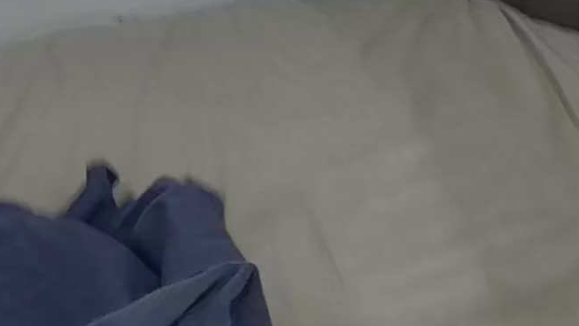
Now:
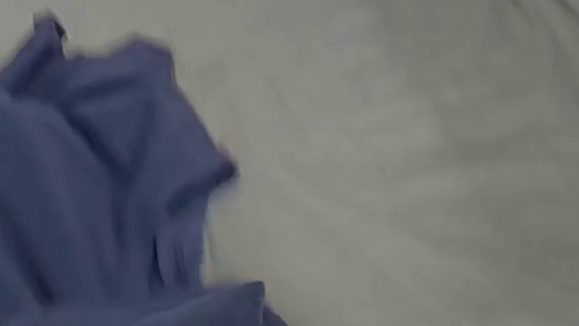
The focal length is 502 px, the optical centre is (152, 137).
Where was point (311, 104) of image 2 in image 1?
[359, 250]
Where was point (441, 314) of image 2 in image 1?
out of view
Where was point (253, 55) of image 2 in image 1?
[305, 194]
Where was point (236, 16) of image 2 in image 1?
[290, 148]
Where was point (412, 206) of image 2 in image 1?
out of view
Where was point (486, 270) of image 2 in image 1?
out of view
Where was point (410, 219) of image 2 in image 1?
out of view
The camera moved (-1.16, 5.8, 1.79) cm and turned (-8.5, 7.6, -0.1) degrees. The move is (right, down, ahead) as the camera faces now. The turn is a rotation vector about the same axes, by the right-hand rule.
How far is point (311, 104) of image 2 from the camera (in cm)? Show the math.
Match in image 1: (359, 250)
Lens distortion: too large to triangulate
Estimated depth ≈ 37.9 cm
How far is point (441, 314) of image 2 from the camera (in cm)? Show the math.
Match in image 1: out of view, so can't triangulate
Estimated depth ≈ 23.6 cm
